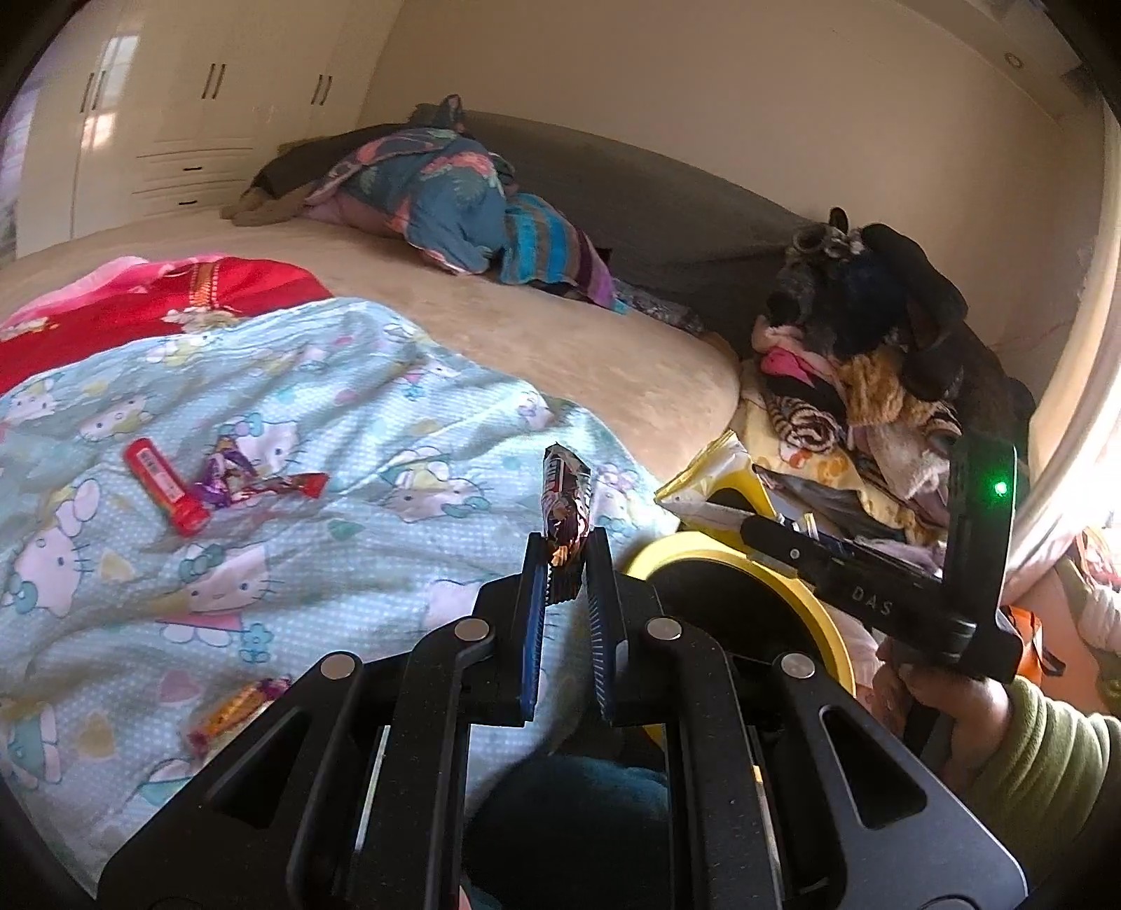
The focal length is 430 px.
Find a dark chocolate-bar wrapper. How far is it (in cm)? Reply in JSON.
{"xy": [566, 505], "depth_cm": 12.6}
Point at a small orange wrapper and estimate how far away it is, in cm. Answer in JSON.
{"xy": [237, 708], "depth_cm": 14.1}
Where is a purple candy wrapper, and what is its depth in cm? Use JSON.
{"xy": [217, 481], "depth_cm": 26.7}
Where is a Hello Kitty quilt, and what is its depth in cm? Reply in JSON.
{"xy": [336, 391], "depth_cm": 43.6}
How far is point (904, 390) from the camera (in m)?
0.81
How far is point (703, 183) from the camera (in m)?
1.46
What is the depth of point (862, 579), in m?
0.15
